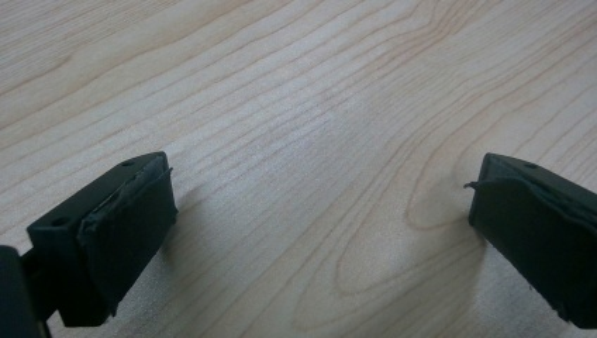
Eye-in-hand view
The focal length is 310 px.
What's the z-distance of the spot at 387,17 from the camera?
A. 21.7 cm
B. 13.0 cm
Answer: B
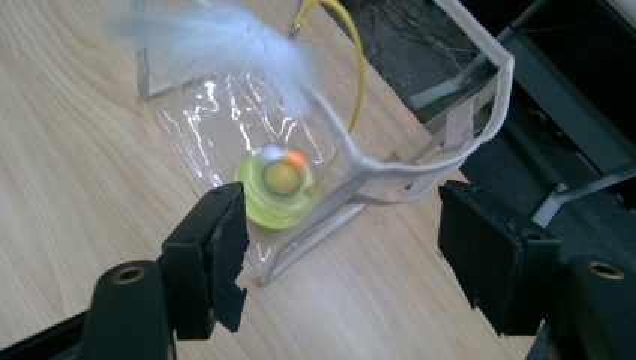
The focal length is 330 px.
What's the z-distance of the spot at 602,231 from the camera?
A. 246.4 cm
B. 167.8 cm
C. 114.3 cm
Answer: B
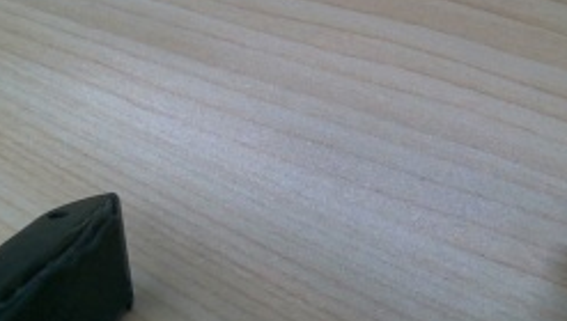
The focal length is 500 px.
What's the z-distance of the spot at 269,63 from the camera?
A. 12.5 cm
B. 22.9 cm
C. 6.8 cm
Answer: A
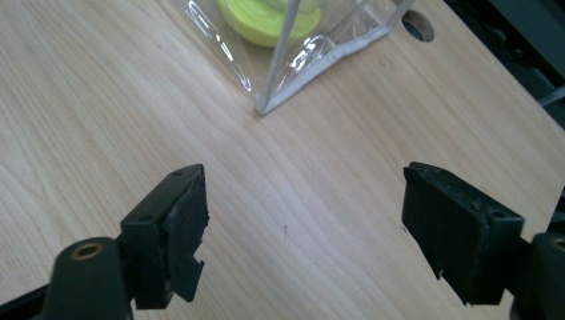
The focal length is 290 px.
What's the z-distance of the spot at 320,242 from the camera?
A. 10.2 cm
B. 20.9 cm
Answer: B
